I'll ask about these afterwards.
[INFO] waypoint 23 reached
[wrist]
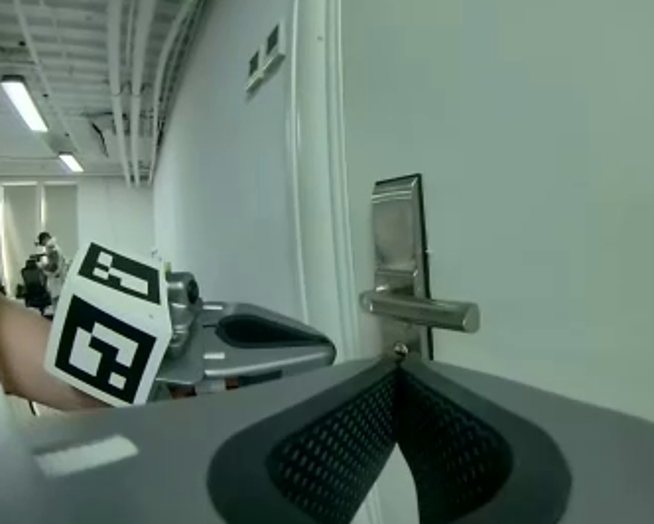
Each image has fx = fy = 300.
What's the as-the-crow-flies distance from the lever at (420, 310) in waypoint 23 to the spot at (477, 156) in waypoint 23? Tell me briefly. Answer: I'd say 5.6 inches.
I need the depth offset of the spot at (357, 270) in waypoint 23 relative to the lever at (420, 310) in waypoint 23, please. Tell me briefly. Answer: Looks like 6.2 inches.
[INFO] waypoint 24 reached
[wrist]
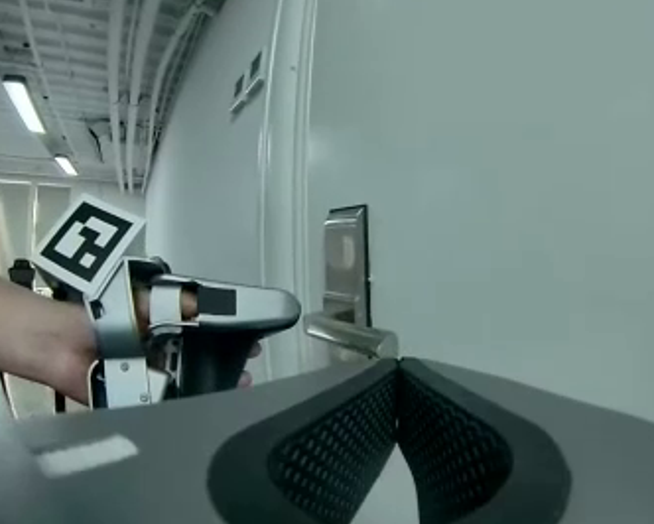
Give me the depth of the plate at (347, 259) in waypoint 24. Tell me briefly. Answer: It's 13.4 inches away.
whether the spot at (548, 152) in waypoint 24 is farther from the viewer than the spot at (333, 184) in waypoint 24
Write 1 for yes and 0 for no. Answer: 0
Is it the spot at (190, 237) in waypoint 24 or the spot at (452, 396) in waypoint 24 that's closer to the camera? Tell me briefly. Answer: The spot at (452, 396) in waypoint 24 sits closer.
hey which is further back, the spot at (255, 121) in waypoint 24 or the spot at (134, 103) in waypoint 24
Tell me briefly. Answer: My answer is the spot at (134, 103) in waypoint 24.
